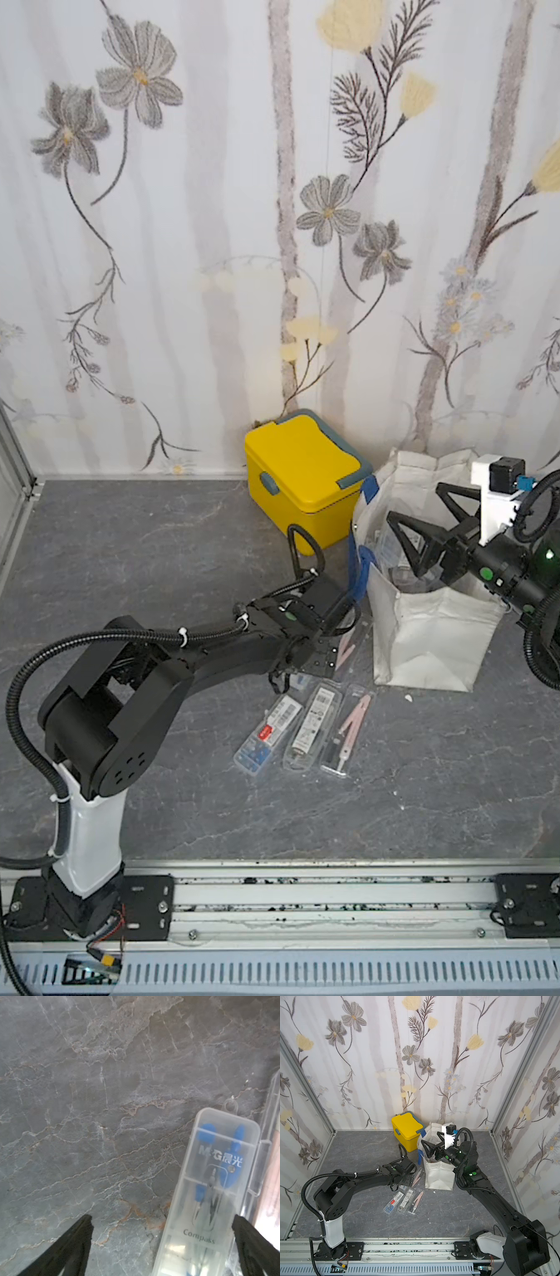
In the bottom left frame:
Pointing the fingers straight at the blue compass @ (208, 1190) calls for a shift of 0.034 m to the right and 0.002 m up.
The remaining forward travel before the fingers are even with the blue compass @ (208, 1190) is 0.023 m.
